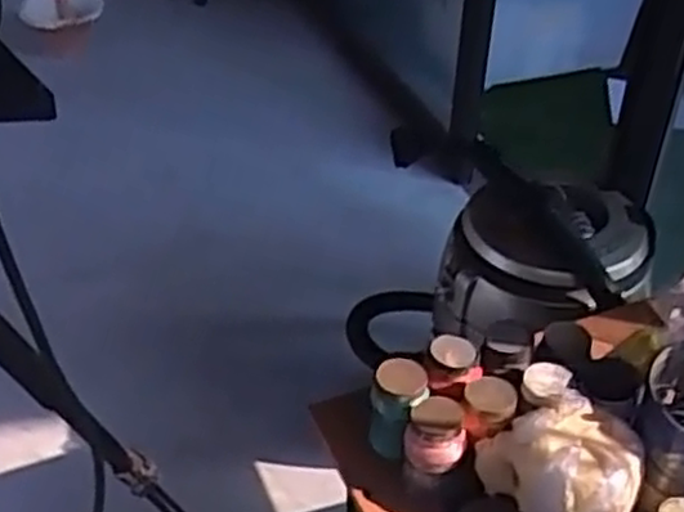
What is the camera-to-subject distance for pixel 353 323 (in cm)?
165.1

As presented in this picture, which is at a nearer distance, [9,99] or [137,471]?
[9,99]

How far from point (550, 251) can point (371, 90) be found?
1.051m

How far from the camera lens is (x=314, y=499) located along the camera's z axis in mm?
1604

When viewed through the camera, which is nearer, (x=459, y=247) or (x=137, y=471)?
(x=137, y=471)

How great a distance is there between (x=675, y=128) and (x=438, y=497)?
1.147 metres

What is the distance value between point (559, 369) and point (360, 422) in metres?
0.222

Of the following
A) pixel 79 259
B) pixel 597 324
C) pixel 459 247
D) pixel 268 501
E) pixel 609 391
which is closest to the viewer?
pixel 609 391

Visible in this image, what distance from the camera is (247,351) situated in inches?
74.65

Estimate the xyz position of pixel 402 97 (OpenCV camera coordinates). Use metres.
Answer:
(0.149, -0.393, 2.285)

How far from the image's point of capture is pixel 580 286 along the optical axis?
1298mm

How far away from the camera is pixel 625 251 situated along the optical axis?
4.363 feet

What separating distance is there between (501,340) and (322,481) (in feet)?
2.392

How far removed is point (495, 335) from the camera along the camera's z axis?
102.1 cm

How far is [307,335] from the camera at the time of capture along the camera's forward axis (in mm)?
1902

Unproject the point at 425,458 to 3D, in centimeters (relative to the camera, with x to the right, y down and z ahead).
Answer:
(8.4, 20.4, 91.6)

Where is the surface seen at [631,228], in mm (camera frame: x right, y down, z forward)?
(432, -41, 1381)

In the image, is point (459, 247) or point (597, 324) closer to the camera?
point (597, 324)

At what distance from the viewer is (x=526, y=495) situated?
907mm

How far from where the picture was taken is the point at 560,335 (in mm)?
1038

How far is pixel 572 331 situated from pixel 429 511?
0.847ft

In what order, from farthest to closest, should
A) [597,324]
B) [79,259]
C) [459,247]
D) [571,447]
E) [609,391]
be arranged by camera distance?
[79,259]
[459,247]
[597,324]
[609,391]
[571,447]

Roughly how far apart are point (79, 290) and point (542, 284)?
111.9 cm
